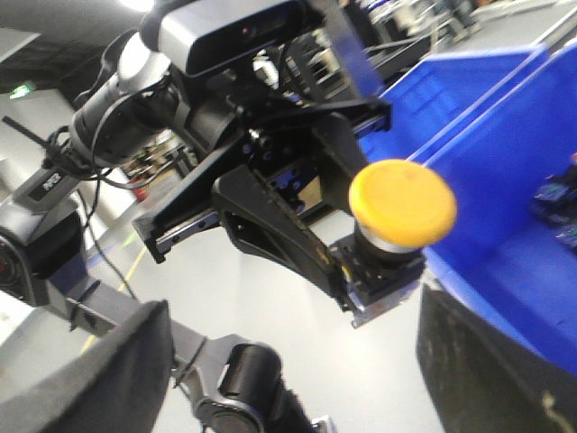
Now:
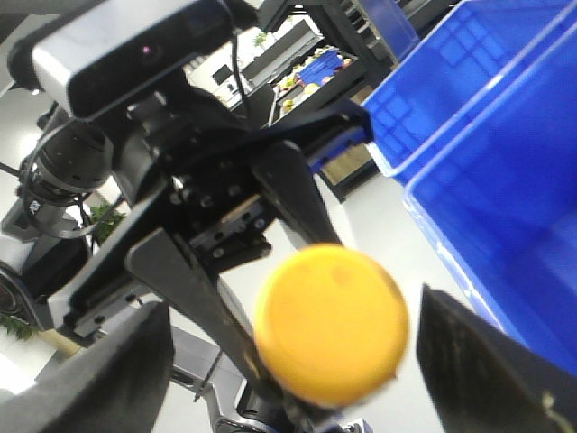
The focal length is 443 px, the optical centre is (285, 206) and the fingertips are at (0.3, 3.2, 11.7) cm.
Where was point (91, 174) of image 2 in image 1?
[122, 150]
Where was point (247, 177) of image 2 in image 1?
[297, 142]
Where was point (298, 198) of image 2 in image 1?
[348, 152]
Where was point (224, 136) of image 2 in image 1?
[286, 106]
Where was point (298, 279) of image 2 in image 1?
[380, 174]
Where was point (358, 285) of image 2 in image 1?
[421, 180]
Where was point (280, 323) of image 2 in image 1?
[373, 198]
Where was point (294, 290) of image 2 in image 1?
[378, 180]
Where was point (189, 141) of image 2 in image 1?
[265, 103]
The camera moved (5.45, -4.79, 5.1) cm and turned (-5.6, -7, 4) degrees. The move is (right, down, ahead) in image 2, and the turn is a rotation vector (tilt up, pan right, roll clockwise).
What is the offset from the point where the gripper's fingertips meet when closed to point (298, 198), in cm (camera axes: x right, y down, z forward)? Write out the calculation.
Match in image 1: (348, 152)
Lens distortion: small
With the camera's turn undone = (348, 152) rotated by (5.6, 7, -4) degrees = (400, 99)
Shift in x = 400 − 298 = 102 px
Pixels from centre = 400 − 285 = 115 px
Depth = (focal length × move right − pixels from centre × move ahead) / shift = (443 × 5.45 − 115 × 5.1) / 102 = (2414.35 − 586.5) / 102 = 1827.85 / 102 = 17.9 cm
Right of the camera = (x − centre x) × depth / focal length = (298 − 285) × 17.9 / 443 = 0.5 cm
Down from the camera = (y − centre y) × depth / focal length = (198 − 206) × 17.9 / 443 = -0.3 cm
Offset = (right, down, depth) − fingertips = (0.5, -0.3, 17.9) − (0.3, 3.2, 11.7) = (0.2, -3.5, 6.2) cm
Would the fingertips close on that exact spot? no
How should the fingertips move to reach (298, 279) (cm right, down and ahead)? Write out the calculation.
Match in image 1: (380, 174)
Lens distortion: small
With the camera's turn undone = (380, 174) rotated by (5.6, 7, -4) degrees = (436, 119)
Shift in y = 119 − 279 = -160 px
Pixels from centre = 119 − 206 = -87 px
Depth = (focal length × move down − pixels from centre × move ahead) / shift = (443 × (-4.79) − (-87) × 5.1) / (-160) = (-2121.97 − (-443.7)) / (-160) = -1678.27 / (-160) = 10.5 cm
Right of the camera = (x − centre x) × depth / focal length = (298 − 285) × 10.5 / 443 = 0.3 cm
Down from the camera = (y − centre y) × depth / focal length = (279 − 206) × 10.5 / 443 = 1.7 cm
Offset = (right, down, depth) − fingertips = (0.3, 1.7, 10.5) − (0.3, 3.2, 11.7) = (0.0, -1.5, -1.2) cm
Would the fingertips close on that exact spot? maybe
